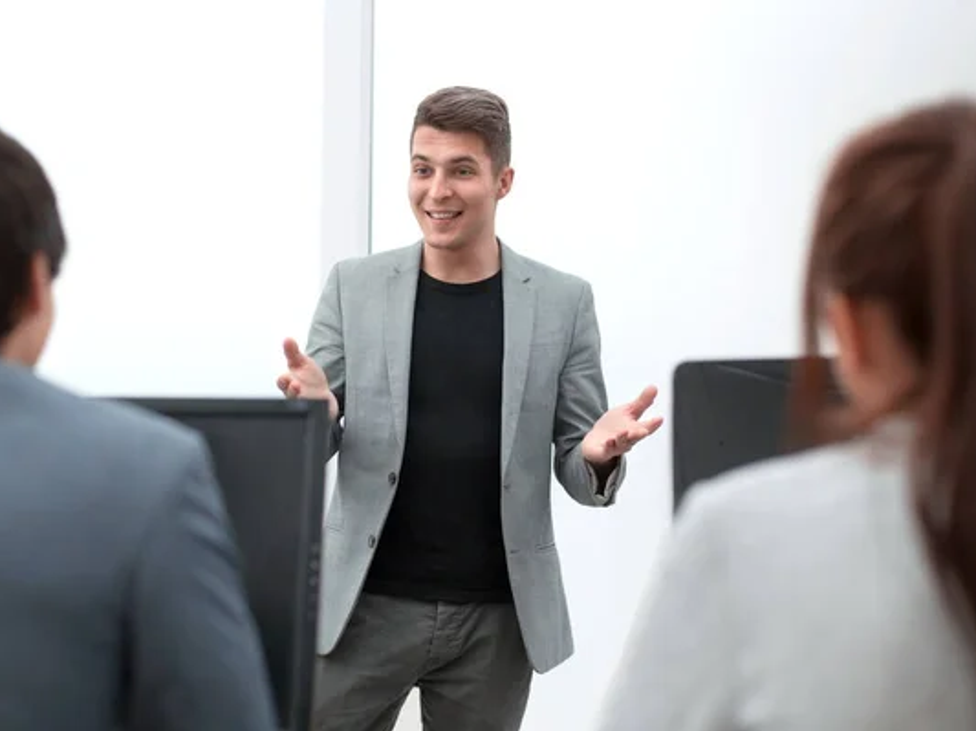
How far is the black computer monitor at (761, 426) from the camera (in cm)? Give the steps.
Endpoints: (671, 397), (841, 397)
Actual size ≈ 17.5 cm
Size in the image = 841 − 671 = 170 px
Focal length ≈ 1410 px
Distance from the camera = focal length × actual size / size in the image = 1410 × 17.5 / 170 = 145.1 cm
